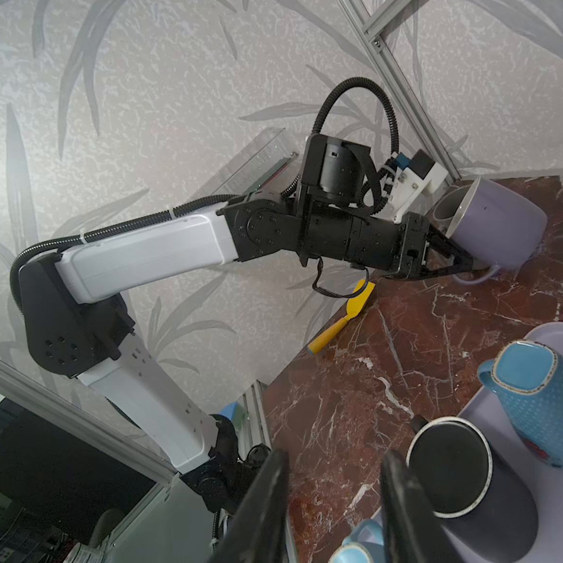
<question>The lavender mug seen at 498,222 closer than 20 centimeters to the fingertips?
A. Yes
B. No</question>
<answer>B</answer>
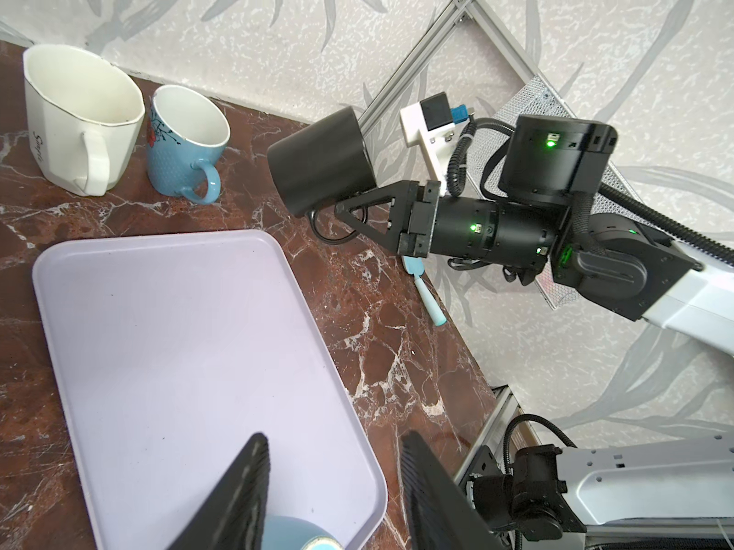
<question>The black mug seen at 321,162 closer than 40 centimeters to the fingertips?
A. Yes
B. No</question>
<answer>A</answer>
